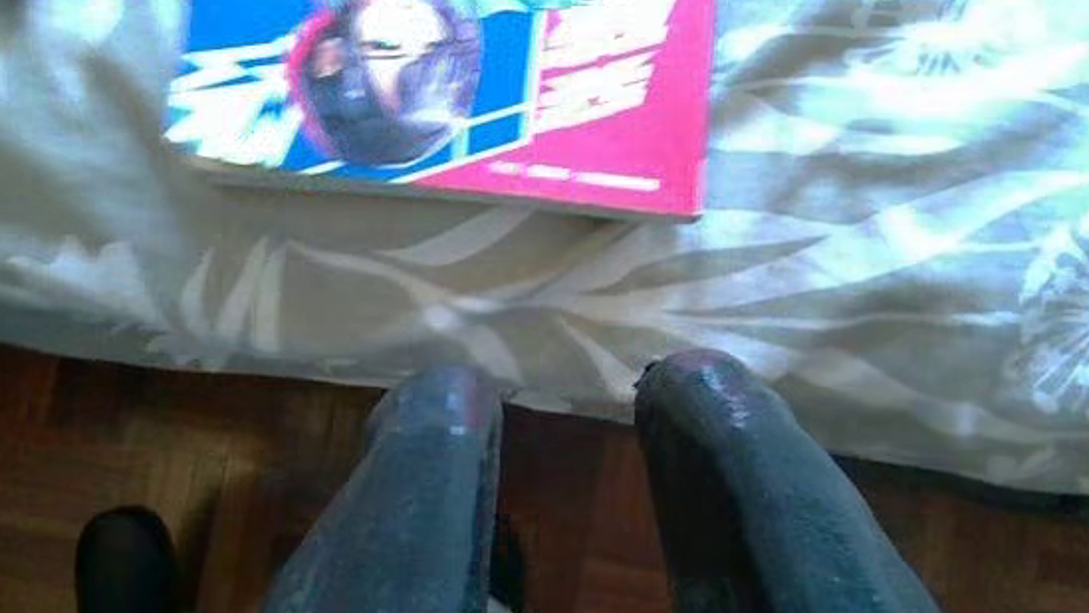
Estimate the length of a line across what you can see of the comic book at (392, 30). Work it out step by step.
Real span ≈ 17.1 cm
Edge pixels: (191, 18), (710, 49)
Apparent span = √((710 − 191)² + (49 − 18)²) = 520 px
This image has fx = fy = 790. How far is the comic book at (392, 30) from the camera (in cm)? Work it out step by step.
Depth = focal length × real span ÷ apparent span = 790 × 17.1 ÷ 520 = 26.0 cm
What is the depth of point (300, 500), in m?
0.697
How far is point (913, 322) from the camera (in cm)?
29.5
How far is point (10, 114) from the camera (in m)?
0.263
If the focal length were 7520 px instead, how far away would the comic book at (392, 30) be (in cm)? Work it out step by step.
Depth = focal length × real span ÷ apparent span = 7520 × 17.1 ÷ 520 = 247.3 cm
